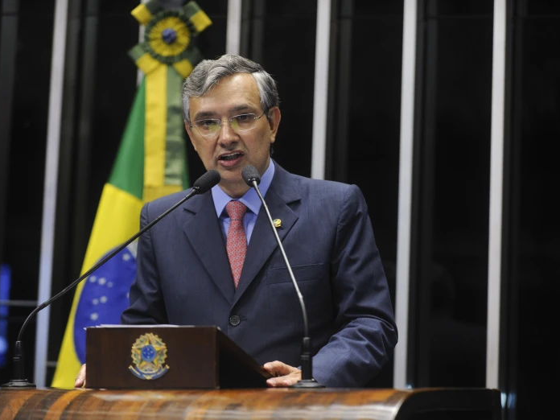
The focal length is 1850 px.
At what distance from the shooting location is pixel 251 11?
8.67 meters

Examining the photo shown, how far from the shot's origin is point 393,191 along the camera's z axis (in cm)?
825

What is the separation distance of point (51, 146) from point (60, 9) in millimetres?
676

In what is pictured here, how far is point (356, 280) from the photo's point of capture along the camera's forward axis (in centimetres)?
444

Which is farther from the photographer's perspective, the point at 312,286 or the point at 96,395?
the point at 312,286

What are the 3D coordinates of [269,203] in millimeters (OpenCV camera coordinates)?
(-28, -15, 4738)

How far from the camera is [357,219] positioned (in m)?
4.68

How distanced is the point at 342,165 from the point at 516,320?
1.08 metres

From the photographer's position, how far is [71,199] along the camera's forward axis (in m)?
8.78

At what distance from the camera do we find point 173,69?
818cm

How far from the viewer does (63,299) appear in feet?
28.6

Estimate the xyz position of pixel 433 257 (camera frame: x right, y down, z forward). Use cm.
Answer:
(67, 21, 809)

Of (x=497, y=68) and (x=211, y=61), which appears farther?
(x=497, y=68)

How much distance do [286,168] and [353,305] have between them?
4.13 m

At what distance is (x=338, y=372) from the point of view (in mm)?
3964

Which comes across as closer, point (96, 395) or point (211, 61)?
point (96, 395)

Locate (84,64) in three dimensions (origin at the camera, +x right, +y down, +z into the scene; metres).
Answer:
(-0.94, -0.70, 8.87)

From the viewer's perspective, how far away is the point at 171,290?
15.3ft

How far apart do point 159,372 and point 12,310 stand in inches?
215

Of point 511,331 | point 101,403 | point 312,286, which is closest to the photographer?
point 101,403

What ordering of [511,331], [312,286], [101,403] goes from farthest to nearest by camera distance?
[511,331]
[312,286]
[101,403]

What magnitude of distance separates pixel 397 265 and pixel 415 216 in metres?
0.24

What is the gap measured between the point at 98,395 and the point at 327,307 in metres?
1.39
